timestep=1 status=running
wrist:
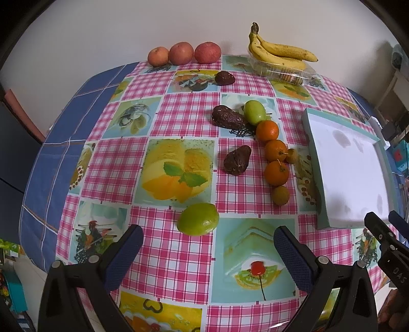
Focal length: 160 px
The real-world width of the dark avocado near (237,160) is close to 3.2 cm.
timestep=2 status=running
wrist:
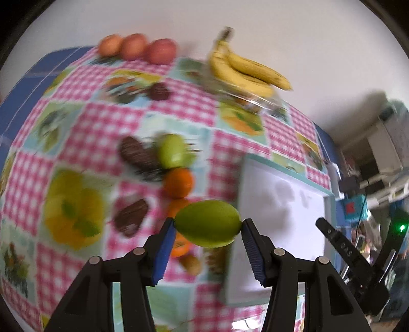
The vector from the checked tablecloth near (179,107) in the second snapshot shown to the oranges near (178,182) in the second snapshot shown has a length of 15.0 cm.
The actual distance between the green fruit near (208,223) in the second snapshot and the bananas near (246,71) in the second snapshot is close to 32.1 cm.
